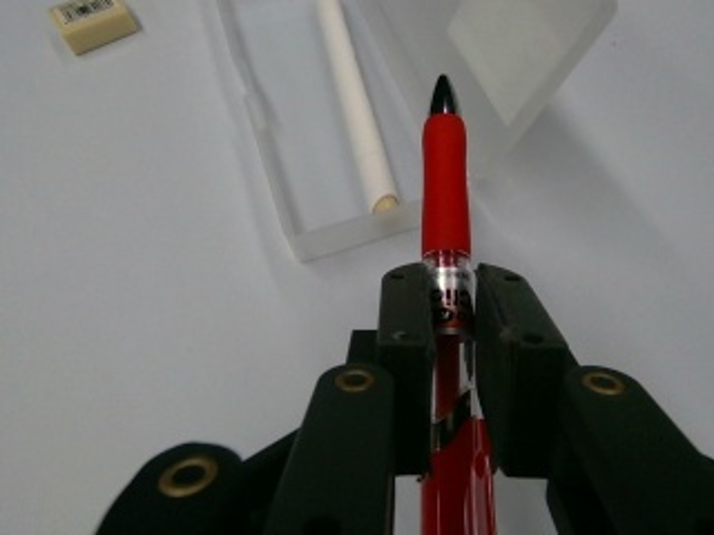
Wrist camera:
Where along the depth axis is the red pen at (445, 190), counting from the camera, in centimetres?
Maybe 9.5 centimetres.
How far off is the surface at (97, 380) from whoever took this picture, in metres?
It's roughly 0.173 metres from the lens.
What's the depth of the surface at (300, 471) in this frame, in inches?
2.0 inches, roughly.
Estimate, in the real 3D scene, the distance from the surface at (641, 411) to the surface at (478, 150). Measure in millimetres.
Looks like 140 millimetres.
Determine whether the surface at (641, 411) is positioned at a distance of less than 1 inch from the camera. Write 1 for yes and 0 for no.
0
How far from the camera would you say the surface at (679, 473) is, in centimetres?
Looks like 4.8 centimetres.
